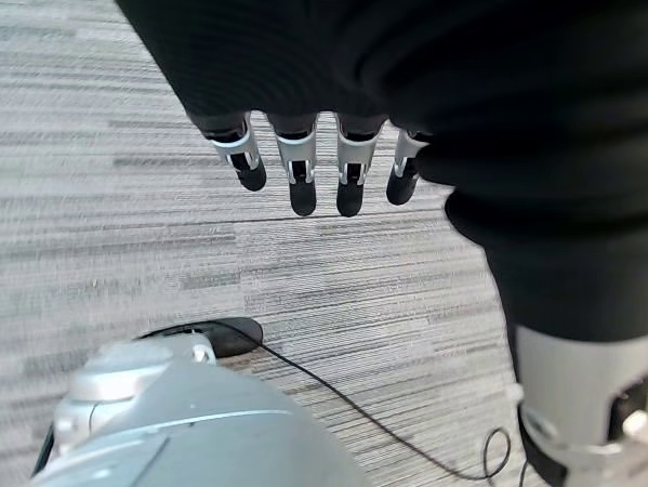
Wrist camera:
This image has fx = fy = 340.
Tell me how far into the scene the spot at pixel 4,344 sits, measured from the camera. Give it in cm. Just the number.
Answer: 45.6
Which of the two, the spot at pixel 529,341 or the spot at pixel 351,189, is further from the camera?
Answer: spot at pixel 351,189
How big is the depth gap between the spot at pixel 234,246 and the spot at pixel 318,70 (cm)? Just the number.
Answer: 47.8
